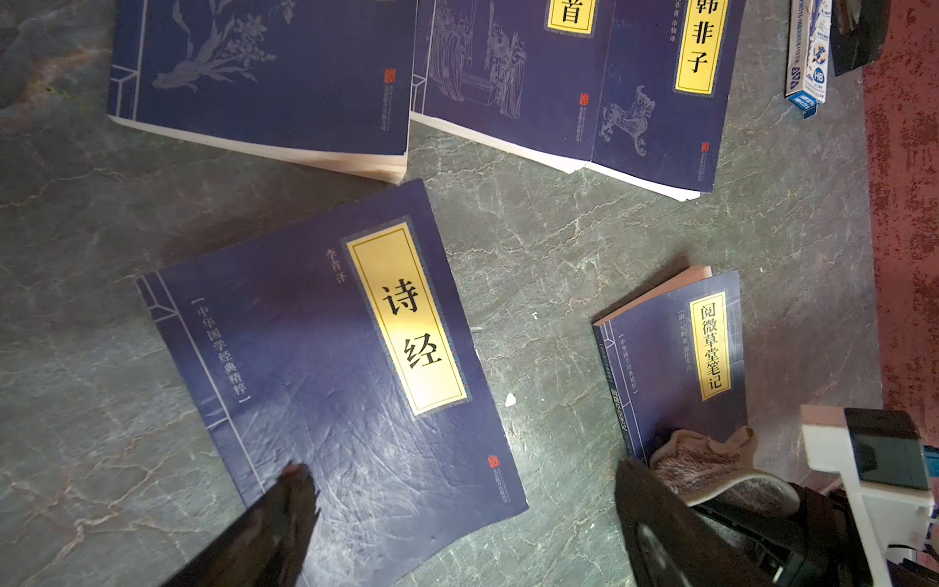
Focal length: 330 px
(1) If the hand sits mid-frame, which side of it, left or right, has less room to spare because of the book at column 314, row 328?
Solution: Left.
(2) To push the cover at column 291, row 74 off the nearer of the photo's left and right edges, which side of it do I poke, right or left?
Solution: Right.
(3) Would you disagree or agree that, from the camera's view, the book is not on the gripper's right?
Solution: Agree.
